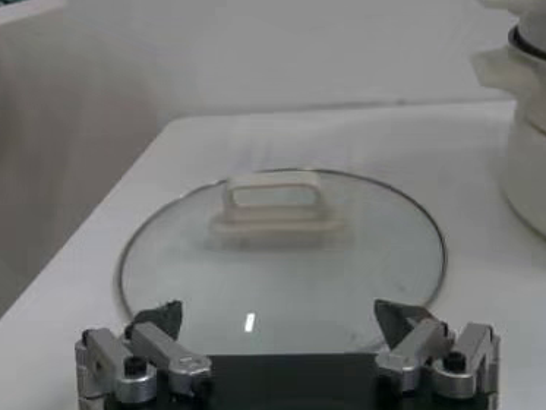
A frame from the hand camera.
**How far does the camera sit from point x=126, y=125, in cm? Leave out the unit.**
80

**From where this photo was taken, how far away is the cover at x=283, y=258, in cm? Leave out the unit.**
42

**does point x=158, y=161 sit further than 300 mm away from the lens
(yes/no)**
Yes.

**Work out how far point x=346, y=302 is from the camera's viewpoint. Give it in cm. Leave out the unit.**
37

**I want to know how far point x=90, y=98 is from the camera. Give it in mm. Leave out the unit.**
788

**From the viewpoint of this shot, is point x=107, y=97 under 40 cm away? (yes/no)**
No.

